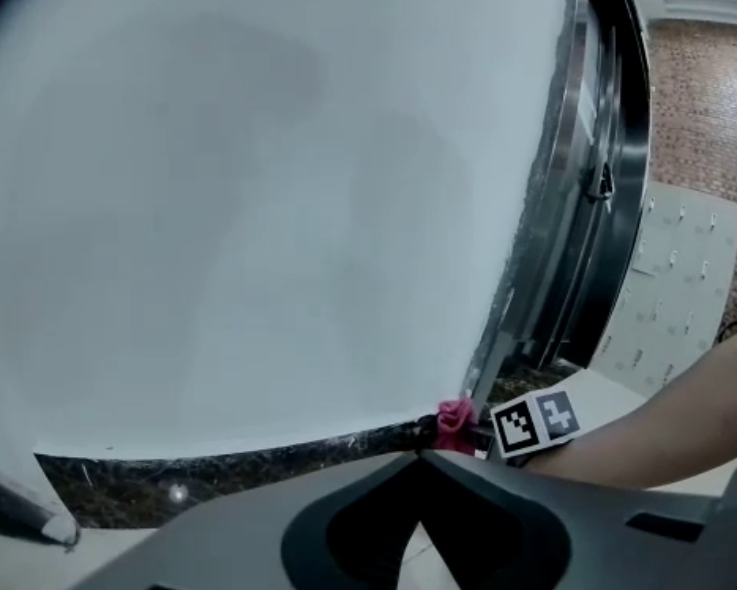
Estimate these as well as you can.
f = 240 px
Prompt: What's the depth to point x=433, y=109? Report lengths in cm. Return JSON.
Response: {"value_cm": 22.2}

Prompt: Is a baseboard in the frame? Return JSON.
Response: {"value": true}

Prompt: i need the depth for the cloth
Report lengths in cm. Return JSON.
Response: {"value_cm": 33.4}

